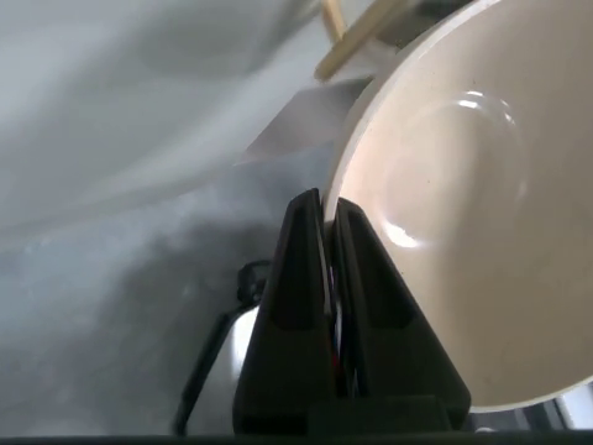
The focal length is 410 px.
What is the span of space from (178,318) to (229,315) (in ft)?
0.697

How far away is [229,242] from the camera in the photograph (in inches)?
30.17

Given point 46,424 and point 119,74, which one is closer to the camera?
point 119,74

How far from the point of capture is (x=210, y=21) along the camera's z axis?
0.157 m

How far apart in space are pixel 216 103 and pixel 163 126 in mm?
37

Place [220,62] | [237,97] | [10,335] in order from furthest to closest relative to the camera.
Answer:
[10,335], [237,97], [220,62]

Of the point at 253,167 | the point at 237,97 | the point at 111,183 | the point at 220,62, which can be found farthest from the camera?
the point at 253,167

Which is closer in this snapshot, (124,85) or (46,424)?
(124,85)

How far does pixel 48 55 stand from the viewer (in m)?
0.142

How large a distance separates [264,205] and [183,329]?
279 mm

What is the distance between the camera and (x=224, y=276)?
0.756 m

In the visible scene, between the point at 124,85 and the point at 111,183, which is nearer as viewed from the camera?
the point at 124,85

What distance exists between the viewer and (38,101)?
0.169 m

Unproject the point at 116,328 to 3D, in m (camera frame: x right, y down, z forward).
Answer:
(-0.302, 0.178, 0.672)

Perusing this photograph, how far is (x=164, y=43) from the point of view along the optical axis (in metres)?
0.161

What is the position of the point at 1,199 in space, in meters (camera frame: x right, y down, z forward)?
(-0.205, -0.016, 0.277)

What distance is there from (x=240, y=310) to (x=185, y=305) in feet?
0.738

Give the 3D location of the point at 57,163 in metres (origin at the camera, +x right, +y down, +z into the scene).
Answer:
(-0.148, -0.036, 0.247)

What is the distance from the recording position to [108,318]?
668 mm

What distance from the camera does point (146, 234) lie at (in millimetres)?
709

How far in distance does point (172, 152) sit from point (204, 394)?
0.340 metres

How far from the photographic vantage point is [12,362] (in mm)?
607

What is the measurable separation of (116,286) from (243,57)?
0.586 m
